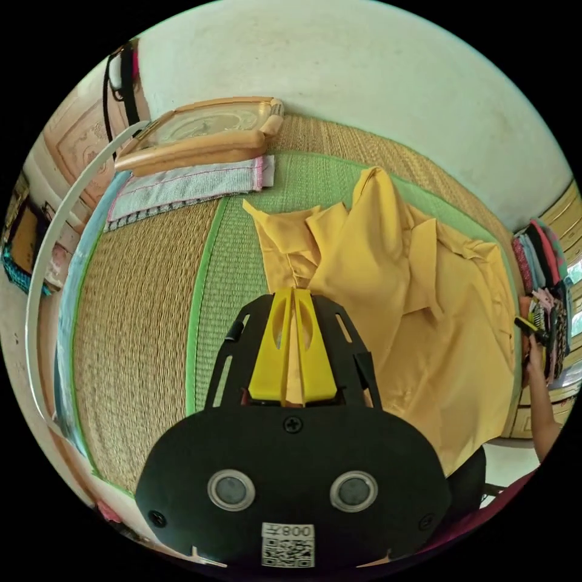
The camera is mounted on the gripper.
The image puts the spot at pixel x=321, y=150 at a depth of 29.5 cm.
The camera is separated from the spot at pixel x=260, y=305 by 10.5 cm.
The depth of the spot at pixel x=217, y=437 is 4.1 cm.
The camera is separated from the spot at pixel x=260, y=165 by 23.1 cm.
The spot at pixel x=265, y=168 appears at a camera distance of 24.2 cm.
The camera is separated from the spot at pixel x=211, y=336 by 17.7 cm.
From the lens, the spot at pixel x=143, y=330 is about 16.9 cm away.
